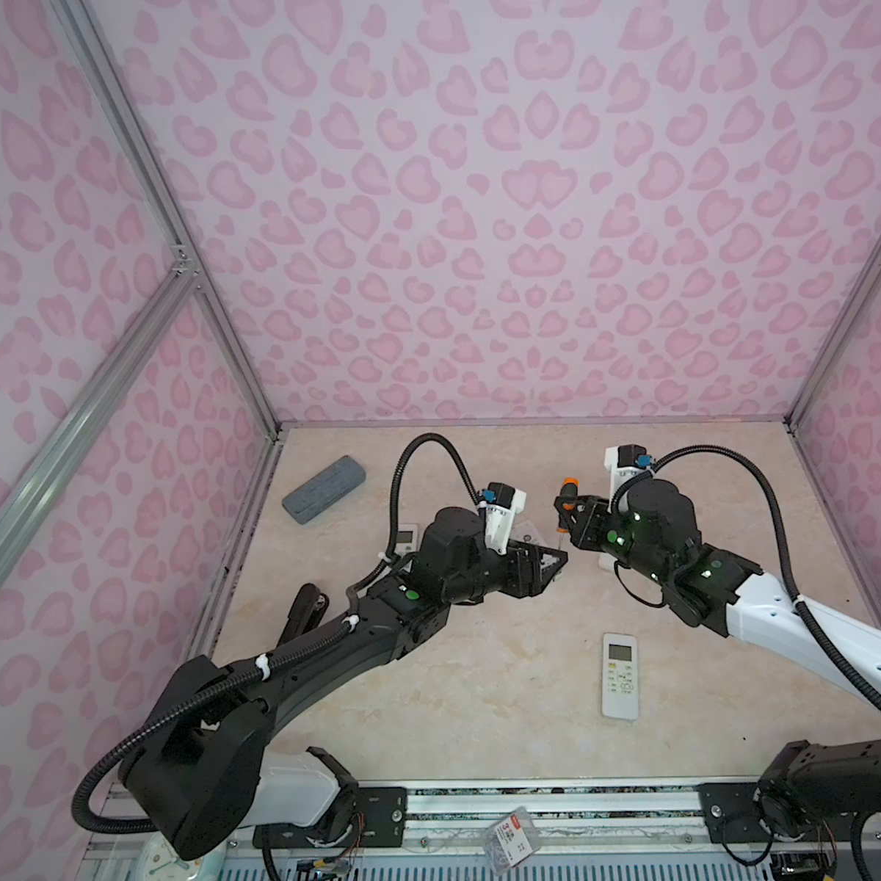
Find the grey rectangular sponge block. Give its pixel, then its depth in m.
(313, 495), 1.069 m
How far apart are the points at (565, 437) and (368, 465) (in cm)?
42.8
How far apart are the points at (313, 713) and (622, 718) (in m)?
0.47
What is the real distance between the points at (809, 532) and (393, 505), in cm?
82.7
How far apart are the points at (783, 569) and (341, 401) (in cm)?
95.4
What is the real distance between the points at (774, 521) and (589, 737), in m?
0.43
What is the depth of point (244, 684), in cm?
44.9
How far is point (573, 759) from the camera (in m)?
0.80
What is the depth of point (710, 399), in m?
1.23
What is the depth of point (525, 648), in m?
0.90
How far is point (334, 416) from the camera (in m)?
1.25
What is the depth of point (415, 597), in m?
0.62
